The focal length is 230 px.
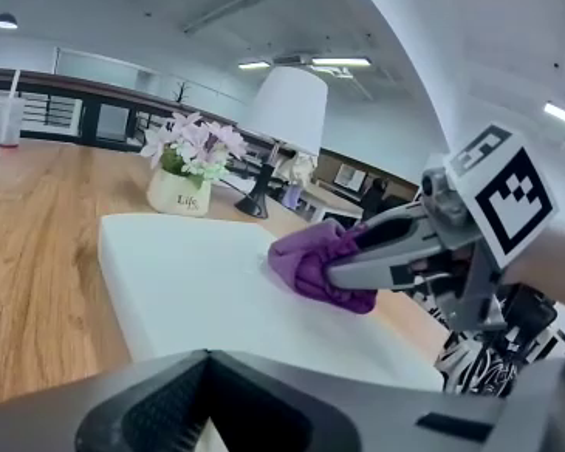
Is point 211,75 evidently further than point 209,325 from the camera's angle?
Yes

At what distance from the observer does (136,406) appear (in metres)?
0.049

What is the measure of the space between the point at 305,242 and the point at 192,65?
6.094 metres

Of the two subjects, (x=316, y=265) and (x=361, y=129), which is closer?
(x=316, y=265)

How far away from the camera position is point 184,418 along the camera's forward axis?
0.074 m

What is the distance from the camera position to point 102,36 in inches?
120.96

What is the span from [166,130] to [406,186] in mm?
4488

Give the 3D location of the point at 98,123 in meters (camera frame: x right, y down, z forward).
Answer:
(-0.687, -0.426, 0.681)

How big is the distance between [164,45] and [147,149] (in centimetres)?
576.0

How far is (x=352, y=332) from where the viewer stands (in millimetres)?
207

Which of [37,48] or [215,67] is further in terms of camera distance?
[215,67]

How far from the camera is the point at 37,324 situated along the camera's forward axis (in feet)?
0.359

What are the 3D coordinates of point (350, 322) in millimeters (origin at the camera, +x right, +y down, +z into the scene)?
(68, 91, 222)

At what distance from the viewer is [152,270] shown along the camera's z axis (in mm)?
161

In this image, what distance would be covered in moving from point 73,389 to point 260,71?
6.731m

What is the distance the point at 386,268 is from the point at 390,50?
14.838 feet

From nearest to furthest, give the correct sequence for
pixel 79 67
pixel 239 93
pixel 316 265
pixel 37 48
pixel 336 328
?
pixel 336 328 < pixel 316 265 < pixel 37 48 < pixel 79 67 < pixel 239 93

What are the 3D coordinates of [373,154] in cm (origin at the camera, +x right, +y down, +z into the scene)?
(178.6, -135.6, 454.5)

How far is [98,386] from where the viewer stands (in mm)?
52

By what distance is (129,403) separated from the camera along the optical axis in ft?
0.160

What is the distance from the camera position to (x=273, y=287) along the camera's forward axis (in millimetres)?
222

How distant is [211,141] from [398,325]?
1.528 ft

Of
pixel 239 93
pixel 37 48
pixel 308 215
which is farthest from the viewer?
pixel 239 93
